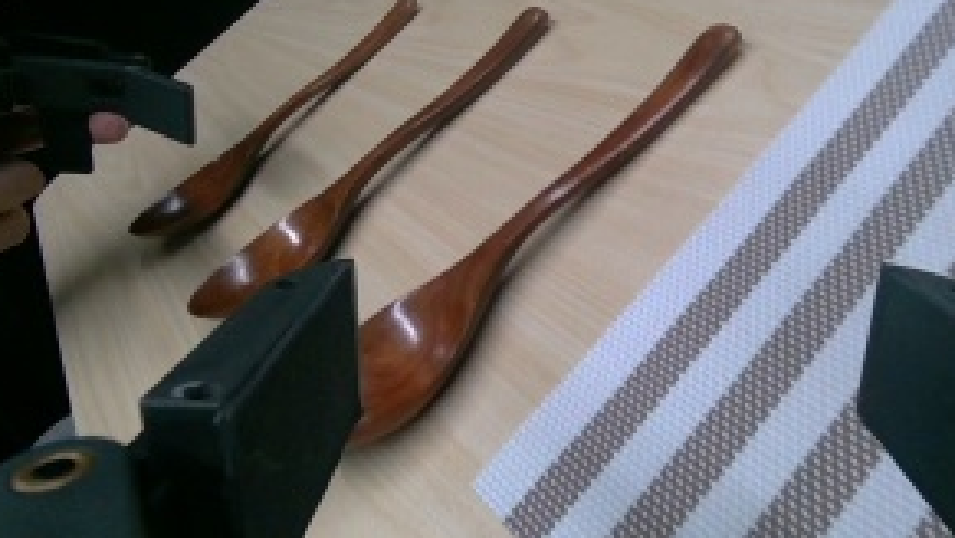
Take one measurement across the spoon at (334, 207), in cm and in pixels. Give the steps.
Actual size ≈ 17.0 cm
Opposite edges: (204, 317), (539, 37)
Size in the image = √((539 - 204)² + (317 - 37)²) = 437 px
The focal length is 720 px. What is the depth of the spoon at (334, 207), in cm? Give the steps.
Depth = focal length × actual size / size in the image = 720 × 17.0 / 437 = 28.0 cm
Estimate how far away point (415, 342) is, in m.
0.20
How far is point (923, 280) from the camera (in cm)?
8.9
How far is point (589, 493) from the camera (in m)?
0.16
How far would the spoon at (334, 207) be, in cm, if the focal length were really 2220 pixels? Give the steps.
Depth = focal length × actual size / size in the image = 2220 × 17.0 / 437 = 86.4 cm
